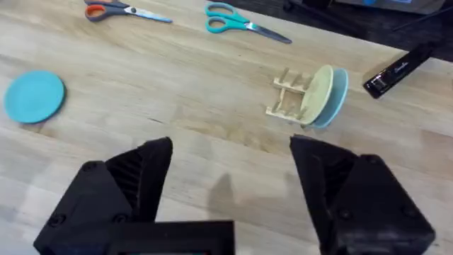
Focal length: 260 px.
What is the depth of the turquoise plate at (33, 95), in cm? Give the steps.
Actual size ≈ 12.1 cm
Opposite edges: (4, 97), (65, 97)
Apparent size = 65 - 4 = 61 px
Depth = focal length × actual size / apparent size = 260 × 12.1 / 61 = 51.6 cm
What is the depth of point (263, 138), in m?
0.513
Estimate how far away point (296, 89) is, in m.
0.529
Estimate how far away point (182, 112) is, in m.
0.525
